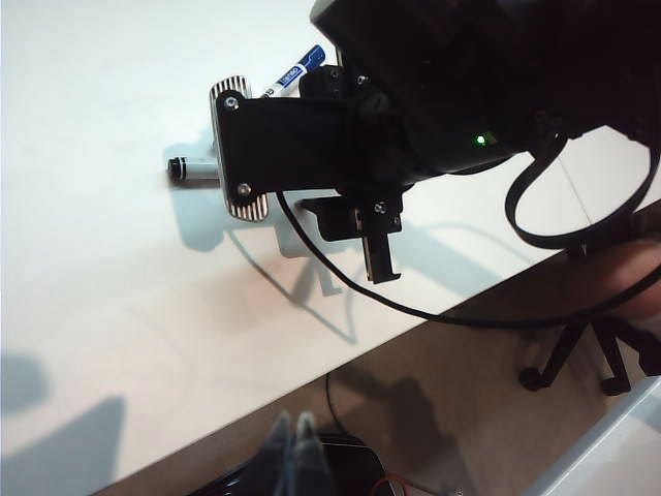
From this vantage point, how far off is the spot at pixel (604, 402) in cm? Tell me briefly.
Answer: 166.9 cm from the camera.
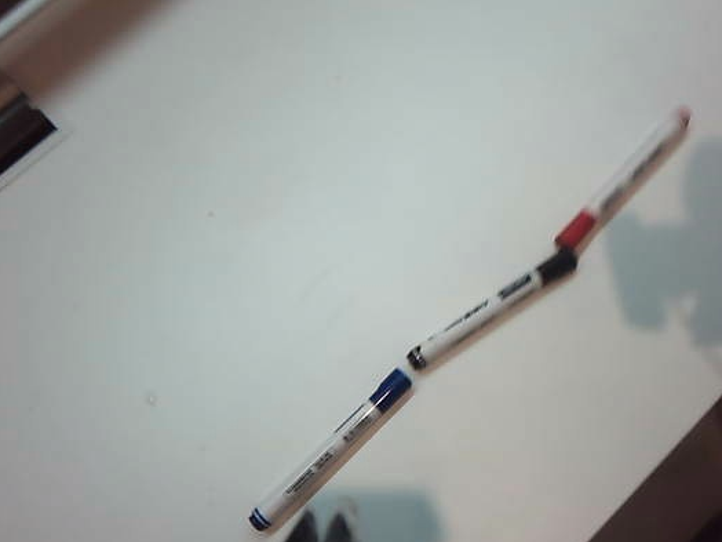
From this vantage point, how far off is the spot at pixel (90, 294) in cm? Tell me briefly.
Answer: 52.7 cm from the camera.
